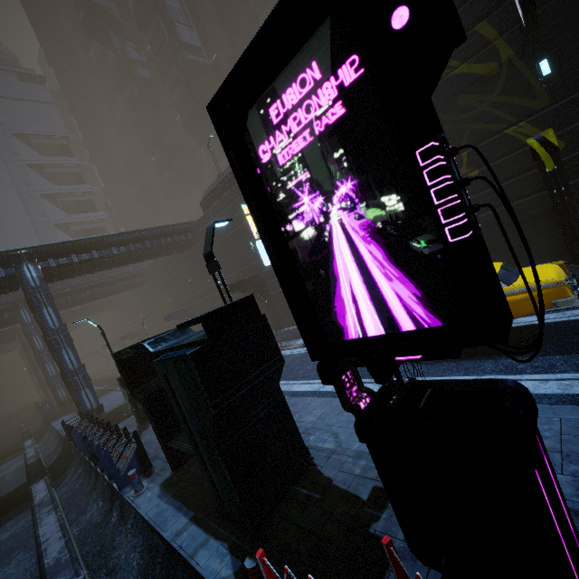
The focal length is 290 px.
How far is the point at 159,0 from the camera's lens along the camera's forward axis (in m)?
38.8

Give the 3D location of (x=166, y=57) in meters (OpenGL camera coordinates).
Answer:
(-16.86, 31.91, -39.81)

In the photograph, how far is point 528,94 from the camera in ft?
36.0

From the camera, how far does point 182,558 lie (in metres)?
5.30

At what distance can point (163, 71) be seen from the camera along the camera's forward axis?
135 feet

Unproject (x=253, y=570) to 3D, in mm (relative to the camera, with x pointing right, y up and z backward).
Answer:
(-474, -3730, -3844)

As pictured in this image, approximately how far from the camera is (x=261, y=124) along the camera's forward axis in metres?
3.00

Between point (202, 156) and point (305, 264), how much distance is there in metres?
50.9

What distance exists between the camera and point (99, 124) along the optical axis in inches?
2509

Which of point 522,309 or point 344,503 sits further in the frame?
point 522,309

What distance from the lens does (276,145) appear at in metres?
2.96

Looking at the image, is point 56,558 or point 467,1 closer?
point 56,558

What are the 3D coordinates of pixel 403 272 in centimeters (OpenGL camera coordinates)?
(99, 15, -252)

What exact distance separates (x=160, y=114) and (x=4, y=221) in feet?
107

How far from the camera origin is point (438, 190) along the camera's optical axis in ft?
6.77

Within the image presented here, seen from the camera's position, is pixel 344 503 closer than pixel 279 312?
Yes

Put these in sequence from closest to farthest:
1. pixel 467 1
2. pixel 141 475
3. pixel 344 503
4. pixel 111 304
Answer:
1. pixel 344 503
2. pixel 141 475
3. pixel 467 1
4. pixel 111 304

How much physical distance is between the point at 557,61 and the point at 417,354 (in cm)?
1431

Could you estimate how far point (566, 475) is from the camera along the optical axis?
3.91 metres

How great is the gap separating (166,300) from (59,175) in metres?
42.9

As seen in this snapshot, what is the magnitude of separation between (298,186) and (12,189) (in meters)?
71.0

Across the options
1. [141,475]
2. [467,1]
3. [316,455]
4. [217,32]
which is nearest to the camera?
[316,455]

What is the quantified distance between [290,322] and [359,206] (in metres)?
21.1
